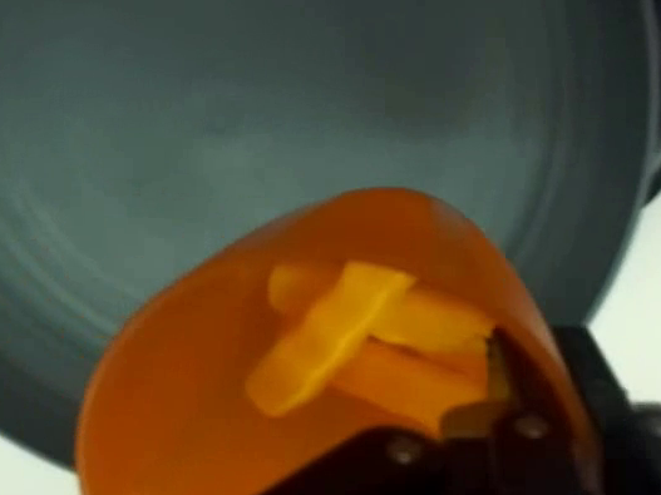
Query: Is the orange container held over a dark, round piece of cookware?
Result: Yes, it is held over a dark, round piece of cookware.
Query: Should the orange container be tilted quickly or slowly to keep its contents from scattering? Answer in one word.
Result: Slowly
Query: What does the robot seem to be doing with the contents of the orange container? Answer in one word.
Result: Pouring
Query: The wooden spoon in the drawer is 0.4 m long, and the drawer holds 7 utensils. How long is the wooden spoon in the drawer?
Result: The wooden spoon is 0.4 m long.
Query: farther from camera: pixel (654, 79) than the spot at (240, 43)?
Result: Nope
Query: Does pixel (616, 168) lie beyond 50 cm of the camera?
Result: Nope
